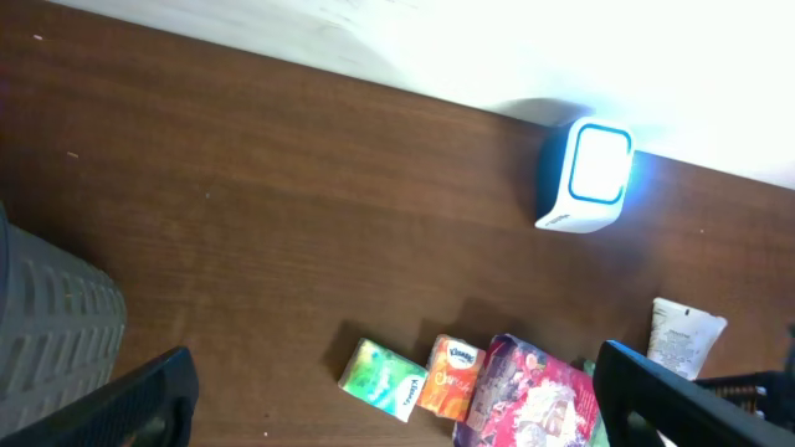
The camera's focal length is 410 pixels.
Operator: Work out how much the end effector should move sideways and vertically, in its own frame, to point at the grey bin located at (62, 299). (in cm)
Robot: Left: 19.1 centimetres, down: 6.6 centimetres.
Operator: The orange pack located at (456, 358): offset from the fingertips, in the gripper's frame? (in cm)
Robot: Right: 6.0 centimetres, down: 23.9 centimetres, forward: 24.6 centimetres.
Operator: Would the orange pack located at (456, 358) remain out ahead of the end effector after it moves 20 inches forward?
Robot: No.
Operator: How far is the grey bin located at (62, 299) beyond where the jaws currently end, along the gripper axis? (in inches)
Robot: 4.5 inches.
